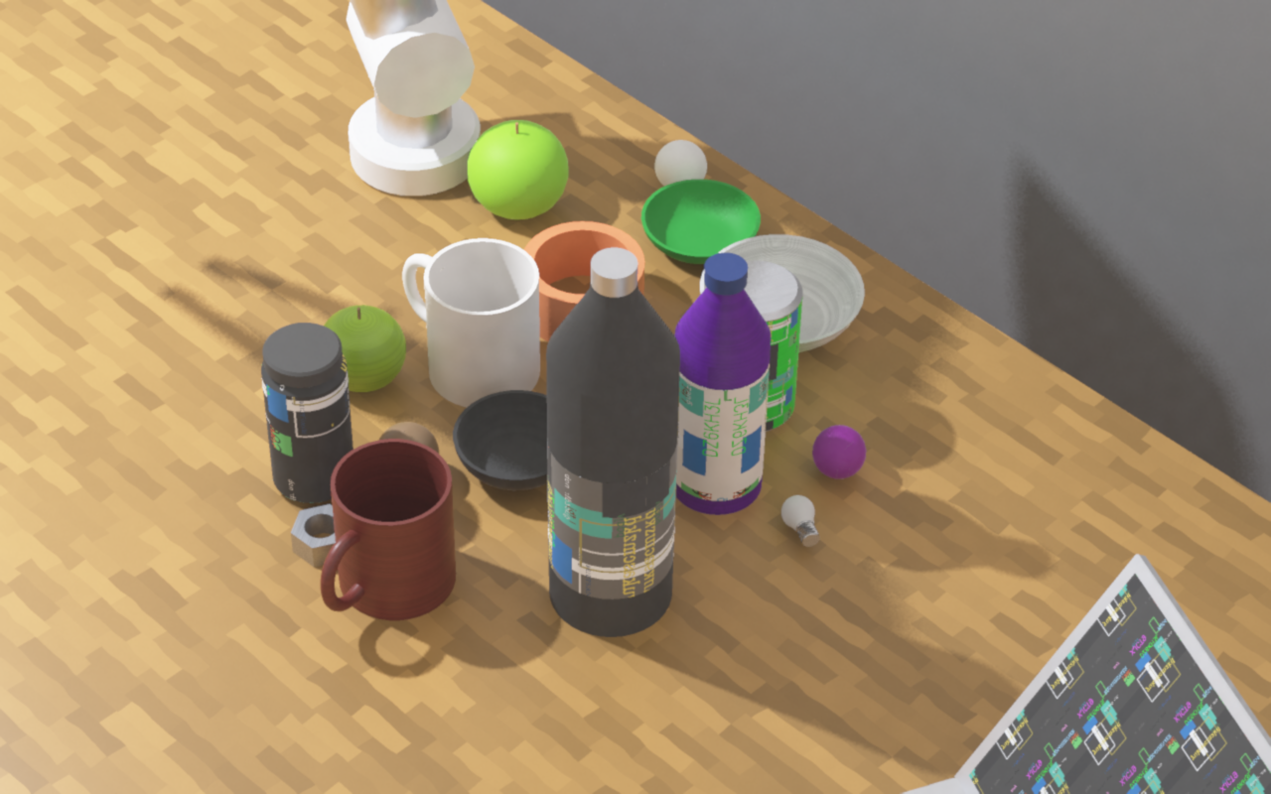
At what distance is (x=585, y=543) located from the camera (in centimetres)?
193.3

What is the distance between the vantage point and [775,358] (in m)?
2.088

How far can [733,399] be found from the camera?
6.562ft

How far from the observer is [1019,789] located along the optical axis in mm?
1845

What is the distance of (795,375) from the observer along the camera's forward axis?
6.978 ft

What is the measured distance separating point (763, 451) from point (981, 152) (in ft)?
1.681

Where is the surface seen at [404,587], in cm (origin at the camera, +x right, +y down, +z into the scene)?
(-16.1, 13.2, 198.0)

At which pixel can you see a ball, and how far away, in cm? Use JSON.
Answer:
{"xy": [839, 452], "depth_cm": 208.1}

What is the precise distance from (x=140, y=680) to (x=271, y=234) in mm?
473

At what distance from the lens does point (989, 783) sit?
1.868m

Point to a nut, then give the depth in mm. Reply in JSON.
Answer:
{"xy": [312, 527], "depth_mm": 2054}

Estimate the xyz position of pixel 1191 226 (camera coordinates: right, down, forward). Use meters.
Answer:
(0.454, -0.139, 2.321)

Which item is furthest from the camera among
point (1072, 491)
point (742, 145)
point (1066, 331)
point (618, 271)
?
point (742, 145)

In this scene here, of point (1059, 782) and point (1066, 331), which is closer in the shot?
point (1059, 782)

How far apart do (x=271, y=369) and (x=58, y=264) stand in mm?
352

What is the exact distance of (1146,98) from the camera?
2286 millimetres

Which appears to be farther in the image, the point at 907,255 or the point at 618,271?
the point at 907,255

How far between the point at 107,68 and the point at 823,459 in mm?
771

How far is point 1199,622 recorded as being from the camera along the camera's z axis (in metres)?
2.012
